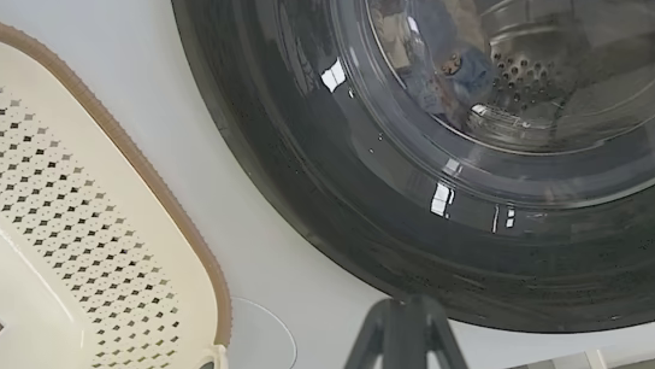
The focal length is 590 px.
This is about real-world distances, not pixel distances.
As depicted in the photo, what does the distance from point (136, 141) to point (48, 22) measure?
103 mm

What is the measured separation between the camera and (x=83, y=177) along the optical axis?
0.479m

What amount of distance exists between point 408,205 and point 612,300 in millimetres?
158

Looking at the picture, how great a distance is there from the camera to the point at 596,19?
0.375 metres

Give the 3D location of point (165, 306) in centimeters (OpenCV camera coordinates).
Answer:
(-12.9, 10.0, 49.9)

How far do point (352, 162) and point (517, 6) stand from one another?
0.154 metres

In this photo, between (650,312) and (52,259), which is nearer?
(650,312)

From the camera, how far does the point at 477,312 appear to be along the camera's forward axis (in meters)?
0.424

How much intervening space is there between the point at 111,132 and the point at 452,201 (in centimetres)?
25.2

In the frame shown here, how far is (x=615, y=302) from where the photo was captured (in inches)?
15.06

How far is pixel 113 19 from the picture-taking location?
0.444m

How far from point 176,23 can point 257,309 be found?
25.6 cm

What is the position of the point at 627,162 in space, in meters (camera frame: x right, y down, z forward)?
(0.208, -0.016, 0.385)

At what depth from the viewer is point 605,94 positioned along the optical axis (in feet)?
1.282

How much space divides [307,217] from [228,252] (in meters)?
0.124

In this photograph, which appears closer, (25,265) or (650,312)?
(650,312)

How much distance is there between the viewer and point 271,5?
37.5 centimetres

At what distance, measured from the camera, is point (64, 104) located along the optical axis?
446 mm

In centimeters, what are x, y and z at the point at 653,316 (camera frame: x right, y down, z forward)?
(22.4, 9.2, 37.7)

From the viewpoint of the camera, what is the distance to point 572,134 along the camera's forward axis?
407 mm

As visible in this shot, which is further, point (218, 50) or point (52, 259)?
point (52, 259)
